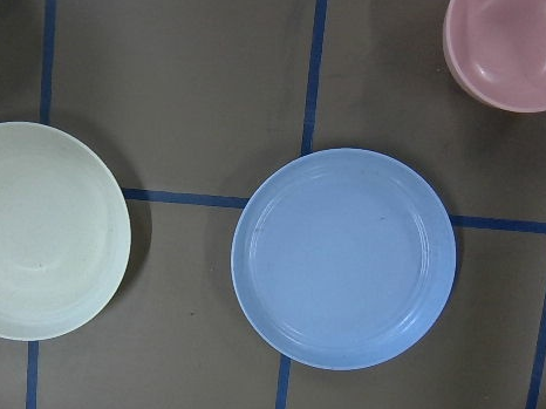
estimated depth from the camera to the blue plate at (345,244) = 50.8 cm
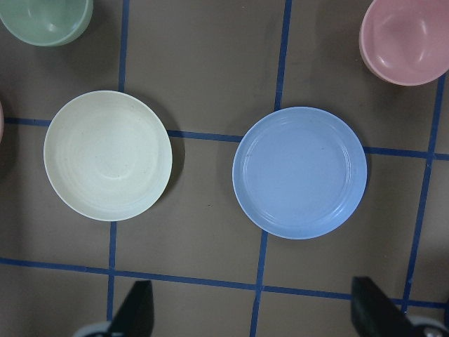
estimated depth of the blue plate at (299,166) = 50.9 cm
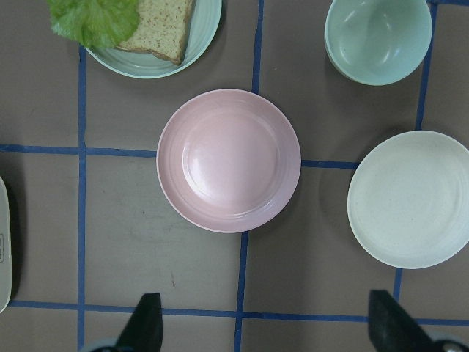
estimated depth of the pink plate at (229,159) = 49.1 cm
